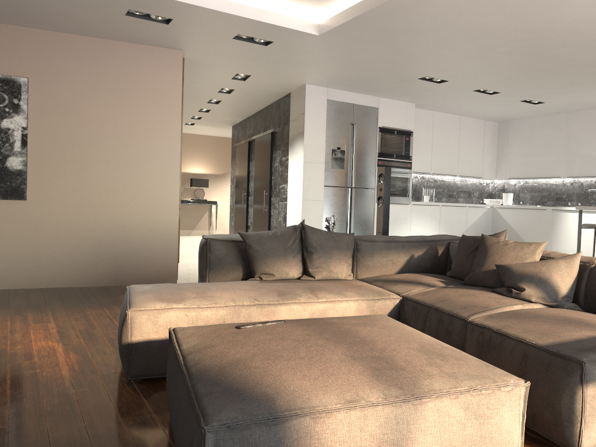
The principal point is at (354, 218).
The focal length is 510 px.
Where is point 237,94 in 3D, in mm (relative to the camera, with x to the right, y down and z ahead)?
(-1740, -1851, 7651)

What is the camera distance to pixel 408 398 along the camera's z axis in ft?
4.92

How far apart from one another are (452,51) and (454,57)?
0.75 ft

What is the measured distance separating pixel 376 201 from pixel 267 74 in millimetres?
2384

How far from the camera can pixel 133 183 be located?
532 centimetres

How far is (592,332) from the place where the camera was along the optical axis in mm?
2187

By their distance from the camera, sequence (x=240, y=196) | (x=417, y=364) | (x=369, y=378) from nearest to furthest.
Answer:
(x=369, y=378), (x=417, y=364), (x=240, y=196)

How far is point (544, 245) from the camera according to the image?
10.4 ft

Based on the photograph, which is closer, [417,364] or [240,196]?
[417,364]

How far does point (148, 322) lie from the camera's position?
2.55 meters

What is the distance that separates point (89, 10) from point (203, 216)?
8772 millimetres

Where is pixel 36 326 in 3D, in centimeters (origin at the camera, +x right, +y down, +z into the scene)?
(-222, 76, 357)

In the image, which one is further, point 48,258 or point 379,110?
point 379,110

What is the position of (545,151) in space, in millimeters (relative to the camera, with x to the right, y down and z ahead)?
(3163, -1113, 8462)

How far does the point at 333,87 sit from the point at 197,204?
653 cm

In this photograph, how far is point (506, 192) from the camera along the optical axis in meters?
9.51

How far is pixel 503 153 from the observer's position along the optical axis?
9.18 m

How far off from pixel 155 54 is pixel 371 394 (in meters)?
4.94

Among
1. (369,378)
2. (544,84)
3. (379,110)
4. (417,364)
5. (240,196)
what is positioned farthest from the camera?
(240,196)

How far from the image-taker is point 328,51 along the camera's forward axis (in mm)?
5294

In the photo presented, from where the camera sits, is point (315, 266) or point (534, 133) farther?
point (534, 133)

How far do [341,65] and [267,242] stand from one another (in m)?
3.13

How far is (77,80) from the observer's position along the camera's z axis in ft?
16.6
